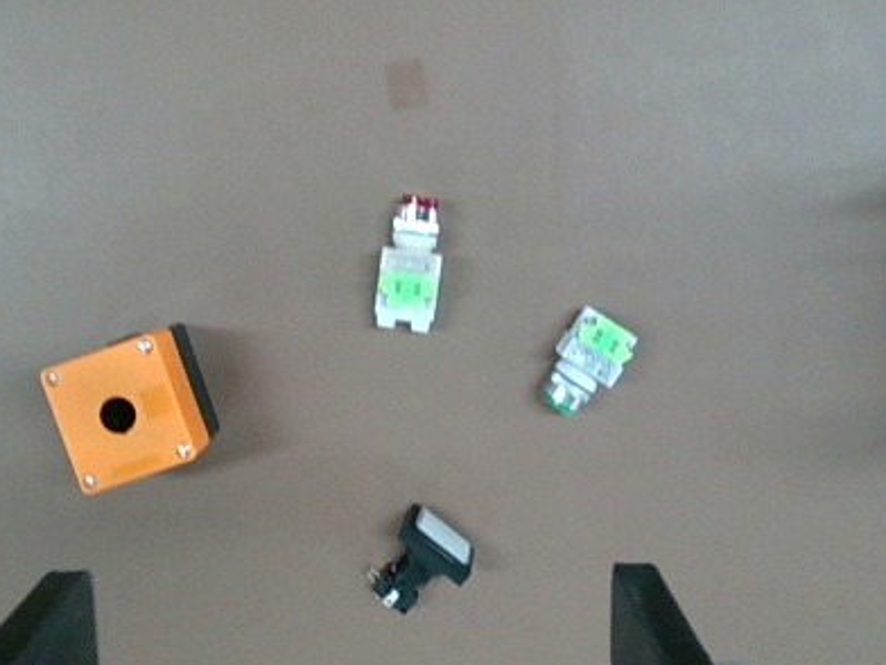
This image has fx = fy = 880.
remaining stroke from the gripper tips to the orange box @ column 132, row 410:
35.2 cm
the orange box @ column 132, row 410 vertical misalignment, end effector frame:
down 6.1 cm
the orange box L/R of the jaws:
left
